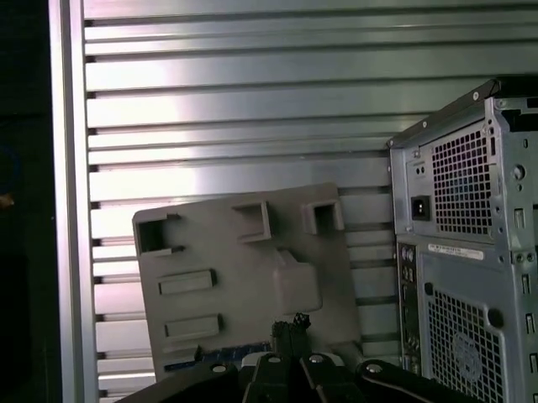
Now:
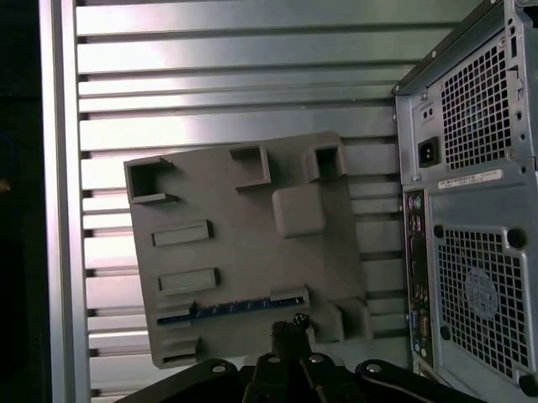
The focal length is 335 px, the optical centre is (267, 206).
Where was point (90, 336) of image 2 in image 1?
[99, 377]
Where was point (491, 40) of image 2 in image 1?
[476, 124]
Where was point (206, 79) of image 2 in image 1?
[210, 132]
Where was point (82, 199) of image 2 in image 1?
[92, 247]
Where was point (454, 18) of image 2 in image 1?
[446, 72]
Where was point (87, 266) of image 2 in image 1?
[96, 311]
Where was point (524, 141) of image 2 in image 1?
[502, 234]
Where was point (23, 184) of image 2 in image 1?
[28, 199]
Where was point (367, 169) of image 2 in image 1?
[363, 218]
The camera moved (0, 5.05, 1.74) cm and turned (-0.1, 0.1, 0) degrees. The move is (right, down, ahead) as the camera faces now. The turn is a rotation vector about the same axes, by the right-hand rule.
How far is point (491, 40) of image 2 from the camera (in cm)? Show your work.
Match in image 1: (476, 124)
Lens distortion: small
With the camera's turn undone = (476, 124) rotated by (0.1, -0.1, 0) degrees = (475, 123)
Shift in y = 123 - 40 = 83 px
Pixels from centre = 123 - 206 = -83 px
Depth = (focal length * move down - pixels from centre * move ahead) / shift = (335 * 5.05 - (-83) * 1.74) / 83 = (1691.75 - (-144.42)) / 83 = 1836.17 / 83 = 22.1 cm
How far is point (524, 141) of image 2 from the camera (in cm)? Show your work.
Match in image 1: (502, 234)
Lens distortion: small
With the camera's turn undone = (502, 234) rotated by (0.1, -0.1, 0) degrees = (501, 233)
Shift in y = 233 - 141 = 92 px
Pixels from centre = 233 - 206 = 27 px
Depth = (focal length * move down - pixels from centre * move ahead) / shift = (335 * 5.05 - 27 * 1.74) / 92 = (1691.75 - 46.98) / 92 = 1644.77 / 92 = 17.9 cm
